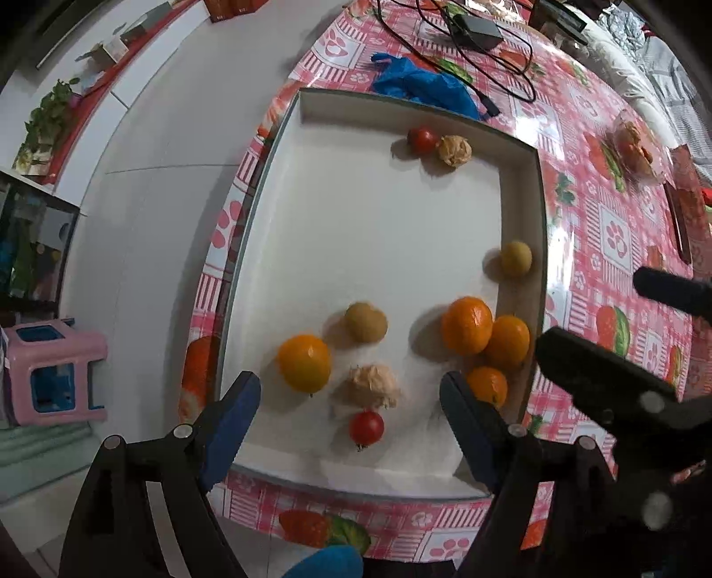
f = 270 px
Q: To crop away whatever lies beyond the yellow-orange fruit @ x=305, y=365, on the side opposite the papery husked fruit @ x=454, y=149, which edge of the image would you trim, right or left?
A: left
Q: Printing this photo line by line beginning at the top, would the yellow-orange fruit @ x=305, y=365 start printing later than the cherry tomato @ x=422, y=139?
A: yes
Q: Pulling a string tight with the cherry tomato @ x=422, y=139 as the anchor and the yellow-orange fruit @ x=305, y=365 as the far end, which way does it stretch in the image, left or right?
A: left
